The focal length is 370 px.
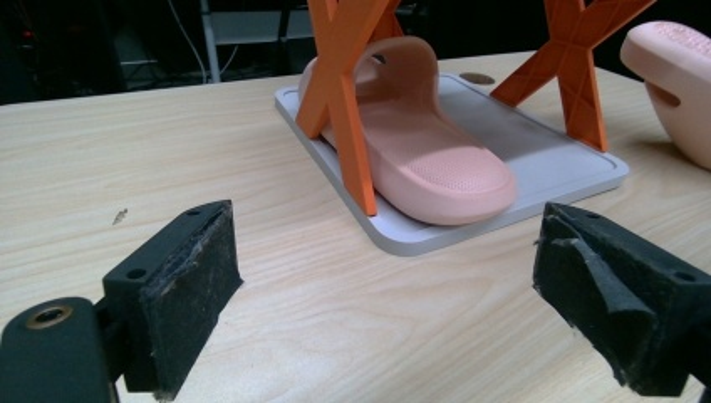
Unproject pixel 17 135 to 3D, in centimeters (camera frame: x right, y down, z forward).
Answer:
(-28.8, -5.7, 30.8)

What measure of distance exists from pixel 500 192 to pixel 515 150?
11.6cm

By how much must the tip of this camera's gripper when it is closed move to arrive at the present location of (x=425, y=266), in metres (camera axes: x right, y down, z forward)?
(0.033, 0.032, 0.108)

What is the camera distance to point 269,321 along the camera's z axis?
18.4cm

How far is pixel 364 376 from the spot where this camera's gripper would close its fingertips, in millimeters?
89

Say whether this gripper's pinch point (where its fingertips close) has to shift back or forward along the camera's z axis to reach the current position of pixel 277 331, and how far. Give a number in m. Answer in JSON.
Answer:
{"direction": "forward", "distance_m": 0.067}

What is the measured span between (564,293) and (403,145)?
17.9cm

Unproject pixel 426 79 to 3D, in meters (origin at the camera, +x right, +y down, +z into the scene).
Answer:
(0.060, -0.103, 0.308)

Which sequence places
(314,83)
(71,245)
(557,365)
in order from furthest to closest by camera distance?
(314,83), (71,245), (557,365)

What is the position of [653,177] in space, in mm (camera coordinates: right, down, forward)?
(268, -22, 325)

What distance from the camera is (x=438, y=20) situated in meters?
1.362

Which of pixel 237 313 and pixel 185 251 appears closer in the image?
pixel 185 251

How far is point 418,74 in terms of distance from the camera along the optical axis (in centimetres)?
31.5

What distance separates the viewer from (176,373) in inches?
2.78

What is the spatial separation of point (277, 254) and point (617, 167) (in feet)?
0.952

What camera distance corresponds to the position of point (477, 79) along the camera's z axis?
50.1 centimetres

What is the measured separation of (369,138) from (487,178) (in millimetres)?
84

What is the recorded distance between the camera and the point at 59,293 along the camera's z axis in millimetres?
188

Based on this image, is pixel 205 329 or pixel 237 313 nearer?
pixel 205 329

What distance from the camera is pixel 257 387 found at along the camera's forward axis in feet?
0.519

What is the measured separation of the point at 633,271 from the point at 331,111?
21.0cm

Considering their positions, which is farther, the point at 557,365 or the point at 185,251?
the point at 557,365

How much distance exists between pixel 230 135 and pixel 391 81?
162mm

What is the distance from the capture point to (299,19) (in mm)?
1782

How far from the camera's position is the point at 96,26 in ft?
4.234

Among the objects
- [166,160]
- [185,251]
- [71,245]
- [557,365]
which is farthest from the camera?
[166,160]

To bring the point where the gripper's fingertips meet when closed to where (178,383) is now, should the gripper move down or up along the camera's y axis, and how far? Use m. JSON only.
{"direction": "down", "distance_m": 0.029}
